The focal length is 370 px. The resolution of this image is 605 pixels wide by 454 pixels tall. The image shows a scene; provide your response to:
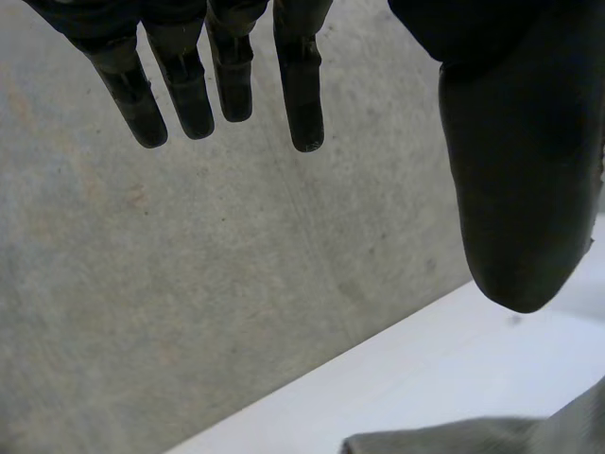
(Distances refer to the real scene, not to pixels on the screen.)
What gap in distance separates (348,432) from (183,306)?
0.321m

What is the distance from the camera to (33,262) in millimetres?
555

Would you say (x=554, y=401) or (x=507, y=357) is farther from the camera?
(x=507, y=357)

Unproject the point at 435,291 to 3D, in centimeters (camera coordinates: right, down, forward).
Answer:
(27.0, 12.6, 75.8)

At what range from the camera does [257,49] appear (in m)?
0.651

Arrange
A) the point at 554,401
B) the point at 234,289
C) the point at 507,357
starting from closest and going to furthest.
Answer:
1. the point at 554,401
2. the point at 507,357
3. the point at 234,289

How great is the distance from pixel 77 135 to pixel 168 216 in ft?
0.596

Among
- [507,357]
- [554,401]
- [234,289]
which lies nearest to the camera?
[554,401]

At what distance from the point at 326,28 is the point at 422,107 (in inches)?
9.52

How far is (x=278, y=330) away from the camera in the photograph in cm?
66.4

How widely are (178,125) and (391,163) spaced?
0.400 meters

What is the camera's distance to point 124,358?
0.591 meters

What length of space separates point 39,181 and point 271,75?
1.348 ft

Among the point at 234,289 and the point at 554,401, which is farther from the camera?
the point at 234,289

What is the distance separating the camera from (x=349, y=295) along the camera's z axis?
2.307 feet

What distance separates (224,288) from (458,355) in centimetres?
38.9

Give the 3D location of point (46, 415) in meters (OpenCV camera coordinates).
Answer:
(-0.391, 0.283, 0.560)

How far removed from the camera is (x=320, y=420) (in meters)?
0.540

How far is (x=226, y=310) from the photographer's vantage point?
637 millimetres

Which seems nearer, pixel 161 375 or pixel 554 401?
pixel 554 401

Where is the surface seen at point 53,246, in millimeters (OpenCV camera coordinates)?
(-382, 25, 562)

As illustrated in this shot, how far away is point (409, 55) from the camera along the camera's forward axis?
0.739 metres

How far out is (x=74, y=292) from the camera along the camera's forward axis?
0.571 meters
